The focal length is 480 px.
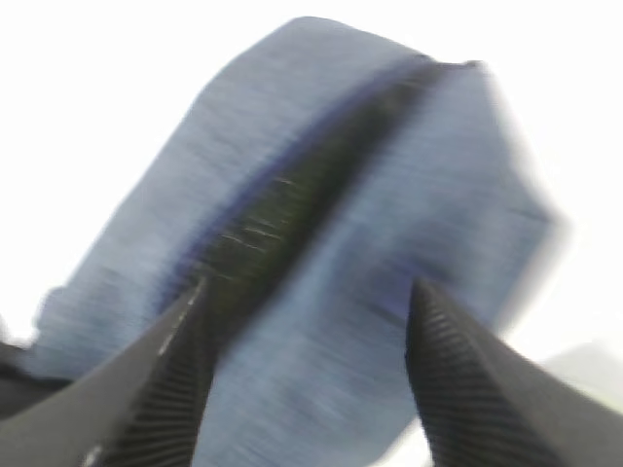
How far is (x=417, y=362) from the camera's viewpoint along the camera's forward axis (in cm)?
11.1

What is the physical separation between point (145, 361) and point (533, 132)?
0.286m

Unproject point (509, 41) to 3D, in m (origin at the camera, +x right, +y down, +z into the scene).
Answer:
(0.130, -0.116, 0.319)

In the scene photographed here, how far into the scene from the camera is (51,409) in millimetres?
69

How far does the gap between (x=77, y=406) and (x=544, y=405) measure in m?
0.068

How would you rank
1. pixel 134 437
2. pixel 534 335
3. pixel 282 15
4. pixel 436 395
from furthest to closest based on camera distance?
pixel 282 15 > pixel 534 335 > pixel 436 395 > pixel 134 437

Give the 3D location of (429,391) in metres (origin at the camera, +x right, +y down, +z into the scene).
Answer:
(0.025, 0.037, 0.102)

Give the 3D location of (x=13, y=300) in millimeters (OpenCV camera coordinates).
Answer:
(-308, 87, 495)

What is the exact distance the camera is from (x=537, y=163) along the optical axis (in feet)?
0.978

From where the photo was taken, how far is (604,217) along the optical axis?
0.913 ft

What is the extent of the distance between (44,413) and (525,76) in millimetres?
321

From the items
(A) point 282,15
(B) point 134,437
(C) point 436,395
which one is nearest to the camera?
(B) point 134,437

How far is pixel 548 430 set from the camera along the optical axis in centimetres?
6.2

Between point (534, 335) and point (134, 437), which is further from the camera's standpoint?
point (534, 335)

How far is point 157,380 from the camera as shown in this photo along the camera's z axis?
0.080 metres

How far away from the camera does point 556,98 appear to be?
0.300 metres

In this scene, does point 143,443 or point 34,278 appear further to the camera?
point 34,278

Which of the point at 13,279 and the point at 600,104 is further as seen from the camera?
the point at 13,279

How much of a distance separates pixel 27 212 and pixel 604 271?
0.526 metres

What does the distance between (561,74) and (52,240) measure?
471 millimetres

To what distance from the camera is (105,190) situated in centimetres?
46.4

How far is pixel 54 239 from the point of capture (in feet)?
1.592

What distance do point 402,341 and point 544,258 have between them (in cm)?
16.6
